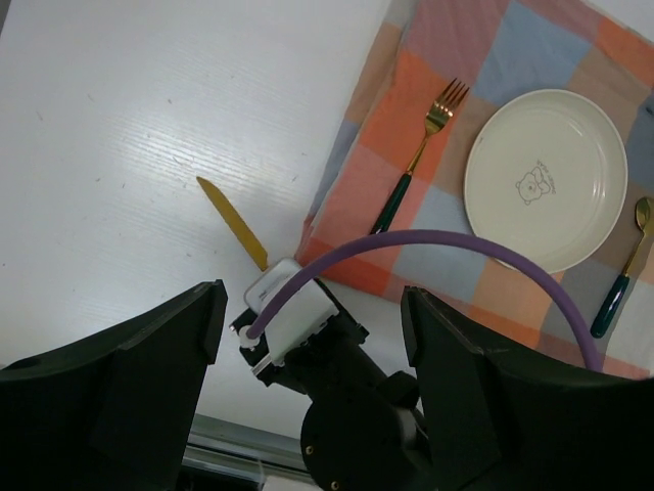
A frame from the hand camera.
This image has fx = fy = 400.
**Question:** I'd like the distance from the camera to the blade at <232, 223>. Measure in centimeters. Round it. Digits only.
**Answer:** 41

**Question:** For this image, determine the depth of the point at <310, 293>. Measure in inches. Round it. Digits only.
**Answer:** 10

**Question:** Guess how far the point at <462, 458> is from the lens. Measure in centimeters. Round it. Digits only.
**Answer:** 9

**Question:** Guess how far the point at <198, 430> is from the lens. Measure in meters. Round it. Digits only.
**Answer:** 0.43

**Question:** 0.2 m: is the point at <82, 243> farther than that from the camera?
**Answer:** yes

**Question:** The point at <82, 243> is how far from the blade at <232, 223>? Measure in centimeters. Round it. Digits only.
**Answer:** 14

